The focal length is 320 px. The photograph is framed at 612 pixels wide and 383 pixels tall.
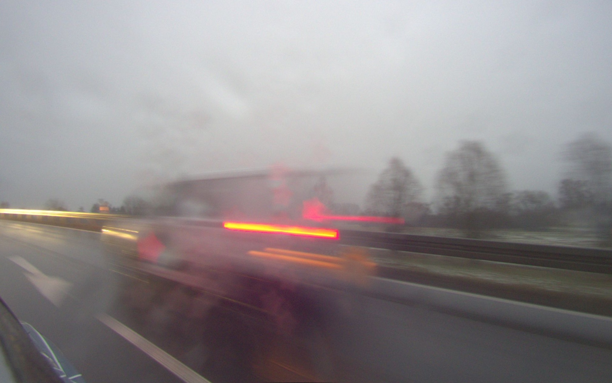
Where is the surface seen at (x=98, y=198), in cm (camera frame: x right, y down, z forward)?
(-907, 36, 1421)

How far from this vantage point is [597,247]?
3.99m

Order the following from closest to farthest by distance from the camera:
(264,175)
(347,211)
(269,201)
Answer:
1. (347,211)
2. (269,201)
3. (264,175)

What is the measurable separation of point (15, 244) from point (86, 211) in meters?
3.52

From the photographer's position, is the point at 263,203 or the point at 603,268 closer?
the point at 263,203

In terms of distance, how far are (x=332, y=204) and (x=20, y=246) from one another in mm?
11846

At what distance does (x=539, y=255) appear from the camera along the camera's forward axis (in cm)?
444

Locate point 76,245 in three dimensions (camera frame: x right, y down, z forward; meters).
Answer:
(-7.01, 1.68, 9.92)

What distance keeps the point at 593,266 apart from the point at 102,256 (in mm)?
16332

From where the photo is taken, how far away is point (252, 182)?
3654 mm

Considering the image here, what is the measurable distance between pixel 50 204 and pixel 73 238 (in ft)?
134

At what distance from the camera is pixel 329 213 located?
9.33 ft

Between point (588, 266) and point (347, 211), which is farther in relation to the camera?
point (588, 266)

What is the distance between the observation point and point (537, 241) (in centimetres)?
439

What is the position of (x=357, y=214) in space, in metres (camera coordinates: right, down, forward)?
(0.49, 0.21, 2.74)

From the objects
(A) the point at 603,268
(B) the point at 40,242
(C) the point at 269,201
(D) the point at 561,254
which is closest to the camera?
(C) the point at 269,201

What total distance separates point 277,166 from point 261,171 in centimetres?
22

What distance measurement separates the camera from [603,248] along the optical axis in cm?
397

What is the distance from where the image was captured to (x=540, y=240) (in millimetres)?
4371

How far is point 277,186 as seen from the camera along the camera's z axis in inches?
131

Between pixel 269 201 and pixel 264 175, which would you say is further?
pixel 264 175

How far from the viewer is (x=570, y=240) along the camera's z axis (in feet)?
13.5

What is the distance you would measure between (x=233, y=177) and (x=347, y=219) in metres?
1.71
